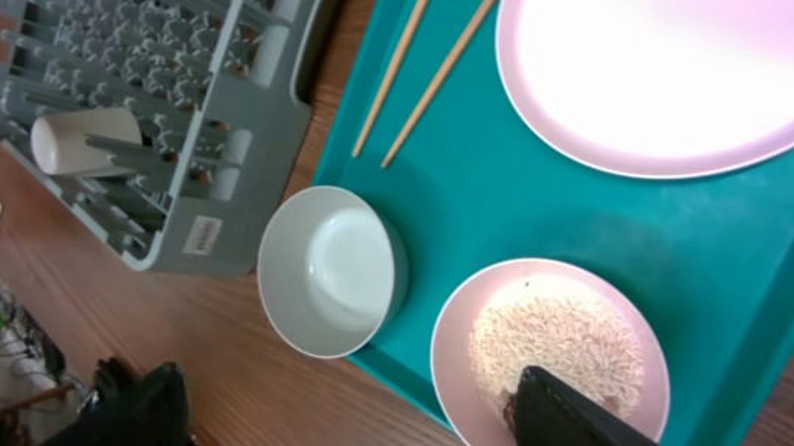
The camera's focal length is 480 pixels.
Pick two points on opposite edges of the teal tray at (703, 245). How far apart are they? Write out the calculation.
True size ≈ 30.5 cm
Edge pixels: (340, 110), (783, 369)
Size in pixels = √((783 − 340)² + (369 − 110)²) = 513 px
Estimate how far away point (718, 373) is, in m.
0.244
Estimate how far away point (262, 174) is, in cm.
40.2
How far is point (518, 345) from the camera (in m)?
0.288
